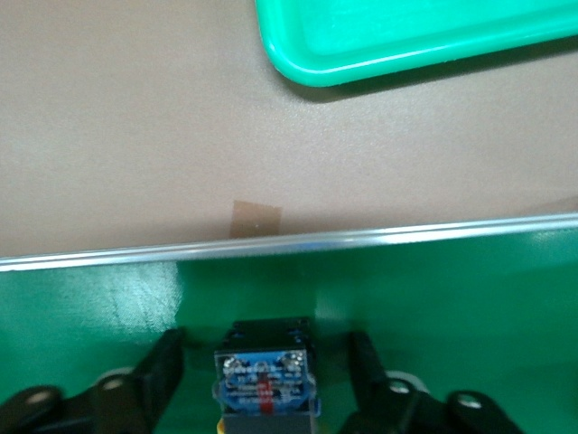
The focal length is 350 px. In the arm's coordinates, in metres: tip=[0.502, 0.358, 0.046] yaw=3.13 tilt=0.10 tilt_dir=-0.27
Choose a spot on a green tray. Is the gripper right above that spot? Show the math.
Green tray: at (321, 42)
Going straight down, the gripper lands at: (268, 345)
Offset right in the image: about 0.025 m
Offset up in the image: about 0.154 m
Image right, in the arm's axes = (cos(yaw), sin(yaw)) = (cos(3.13), sin(3.13)) = (-1.000, 0.012)
Image up, in the arm's axes = (-sin(yaw), cos(yaw)) = (-0.012, -1.000)
Move = offset right * image right + offset up * image up = 0.025 * (-1.000, 0.012) + 0.154 * (-0.012, -1.000) = (-0.027, -0.154) m
New position = tip + move = (0.502, 0.358) + (-0.027, -0.154) = (0.475, 0.204) m
Length of the move = sqrt((-0.027)^2 + (-0.154)^2) = 0.156 m
Lined up (within 0.02 m)? 0.156 >= 0.02, so no
